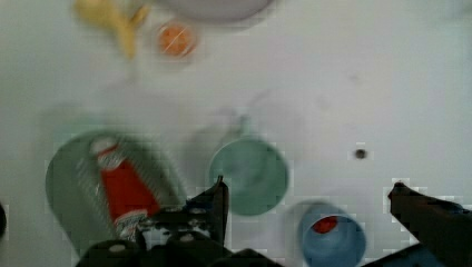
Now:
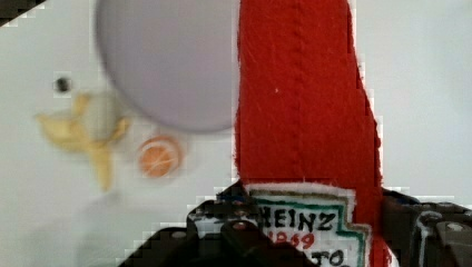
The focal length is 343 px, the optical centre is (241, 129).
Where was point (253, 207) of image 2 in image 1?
on the gripper
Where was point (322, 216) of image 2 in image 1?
out of view
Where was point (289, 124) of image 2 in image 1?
out of view
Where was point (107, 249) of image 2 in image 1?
out of view
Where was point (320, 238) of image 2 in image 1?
out of view
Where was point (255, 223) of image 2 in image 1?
on the gripper
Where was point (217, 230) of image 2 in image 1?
on the gripper
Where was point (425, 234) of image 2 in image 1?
on the gripper
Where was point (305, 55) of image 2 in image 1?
out of view
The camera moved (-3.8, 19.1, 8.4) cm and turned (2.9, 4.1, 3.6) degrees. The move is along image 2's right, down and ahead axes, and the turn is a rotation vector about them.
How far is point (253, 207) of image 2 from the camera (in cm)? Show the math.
In image 1: it moves with the camera, so can't triangulate
Depth ~ 12.4 cm
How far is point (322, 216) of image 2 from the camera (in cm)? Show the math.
In image 1: out of view, so can't triangulate
Depth ~ 12.9 cm
